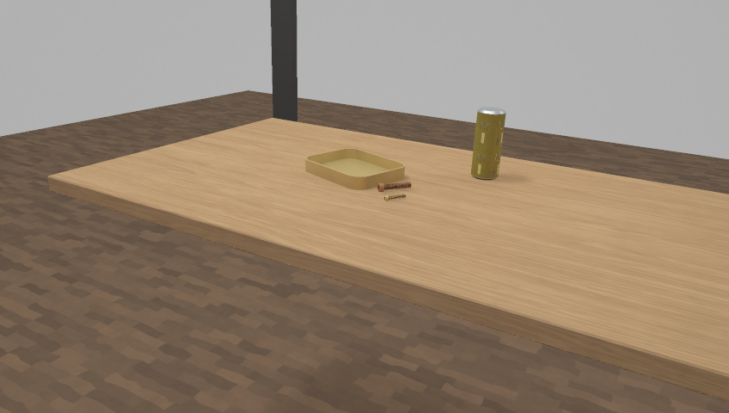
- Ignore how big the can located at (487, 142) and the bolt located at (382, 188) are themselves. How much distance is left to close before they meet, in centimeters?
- roughly 15.0 cm
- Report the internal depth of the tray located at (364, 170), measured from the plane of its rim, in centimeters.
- roughly 2.1 cm
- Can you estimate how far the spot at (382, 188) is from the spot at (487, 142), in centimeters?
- roughly 22.9 cm
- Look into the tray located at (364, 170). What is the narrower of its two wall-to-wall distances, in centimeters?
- roughly 13.0 cm
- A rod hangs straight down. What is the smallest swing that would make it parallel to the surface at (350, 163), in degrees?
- roughly 90°
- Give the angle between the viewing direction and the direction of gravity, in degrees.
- roughly 69°
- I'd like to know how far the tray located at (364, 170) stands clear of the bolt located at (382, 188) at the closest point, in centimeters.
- roughly 1.5 cm
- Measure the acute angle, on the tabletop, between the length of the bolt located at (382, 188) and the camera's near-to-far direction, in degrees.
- roughly 68°
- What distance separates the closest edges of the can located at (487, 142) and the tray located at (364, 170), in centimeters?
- roughly 13.4 cm
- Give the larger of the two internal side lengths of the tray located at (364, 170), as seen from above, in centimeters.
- roughly 16.3 cm
